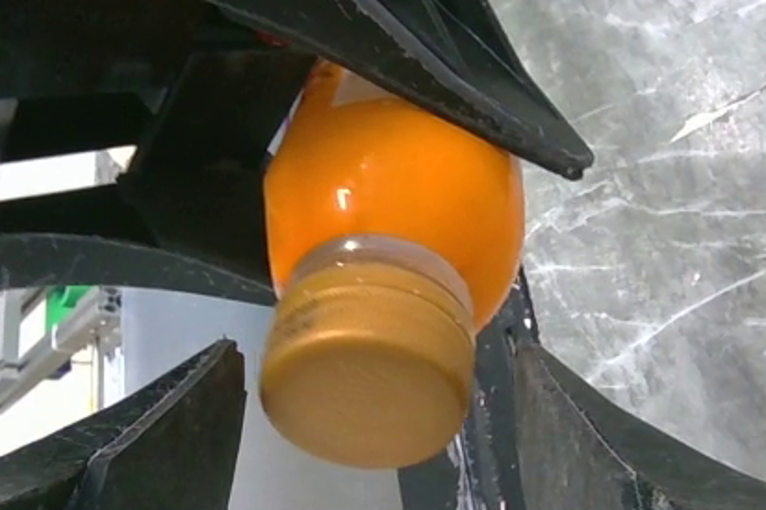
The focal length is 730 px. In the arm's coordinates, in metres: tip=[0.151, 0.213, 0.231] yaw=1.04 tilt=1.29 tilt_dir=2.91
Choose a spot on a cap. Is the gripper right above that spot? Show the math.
Cap: pixel (371, 345)
Going straight down, the gripper lands at: (377, 357)
Gap right in the image: about 0.019 m
Gap up in the image: about -0.002 m
Image right, in the arm's axes = (cos(yaw), sin(yaw)) = (cos(1.04), sin(1.04)) = (0.506, 0.862)
Image up, in the arm's axes = (-sin(yaw), cos(yaw)) = (-0.862, 0.506)
Move = gap right * image right + gap up * image up = 0.019 * (0.506, 0.862) + (-0.002) * (-0.862, 0.506) = (0.011, 0.015) m
Target = tip + move = (0.151, 0.213) + (0.011, 0.015) = (0.162, 0.228) m
Distance to move = sqrt(0.011^2 + 0.015^2) = 0.019 m
Lined up (within 0.02 m)? 0.019 < 0.02, so yes
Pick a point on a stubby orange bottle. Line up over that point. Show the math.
Stubby orange bottle: pixel (395, 210)
Going straight down, the gripper lands at: (377, 357)
Gap right in the image: about 0.012 m
Gap up in the image: about 0.028 m
Image right, in the arm's axes = (cos(yaw), sin(yaw)) = (cos(1.04), sin(1.04)) = (0.506, 0.862)
Image up, in the arm's axes = (-sin(yaw), cos(yaw)) = (-0.862, 0.506)
Move = gap right * image right + gap up * image up = 0.012 * (0.506, 0.862) + 0.028 * (-0.862, 0.506) = (-0.018, 0.025) m
Target = tip + move = (0.151, 0.213) + (-0.018, 0.025) = (0.133, 0.238) m
Distance to move = sqrt((-0.018)^2 + 0.025^2) = 0.031 m
Lined up to begin with (within 0.02 m)? 0.031 >= 0.02, so no
